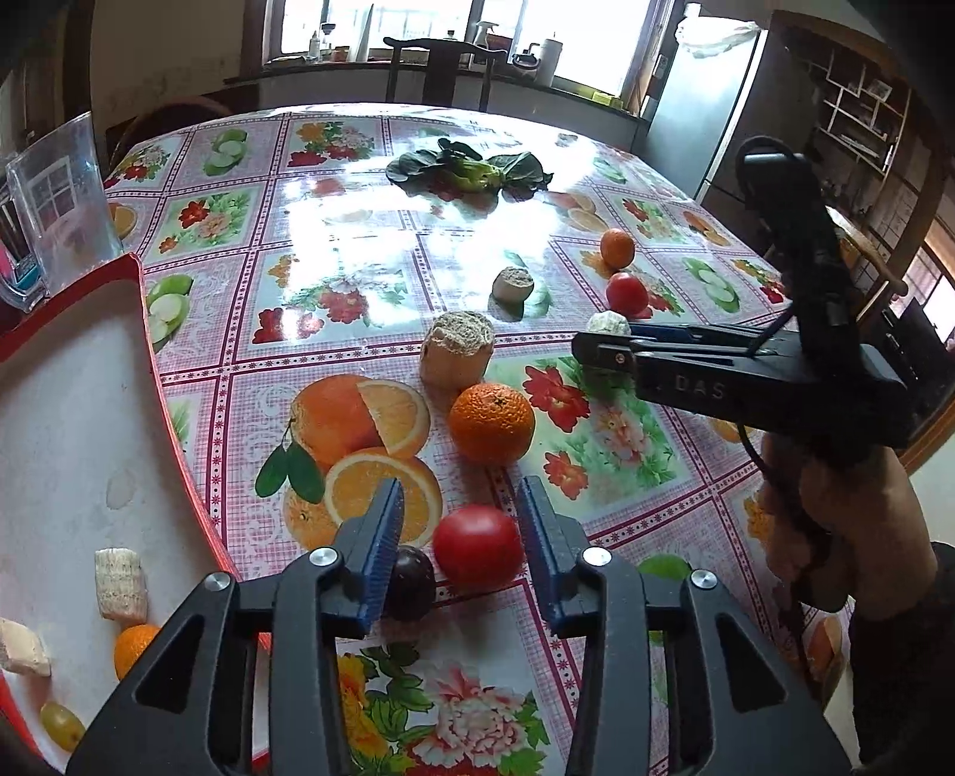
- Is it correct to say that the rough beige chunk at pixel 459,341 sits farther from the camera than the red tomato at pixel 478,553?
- yes
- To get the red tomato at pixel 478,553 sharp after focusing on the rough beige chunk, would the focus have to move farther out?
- no
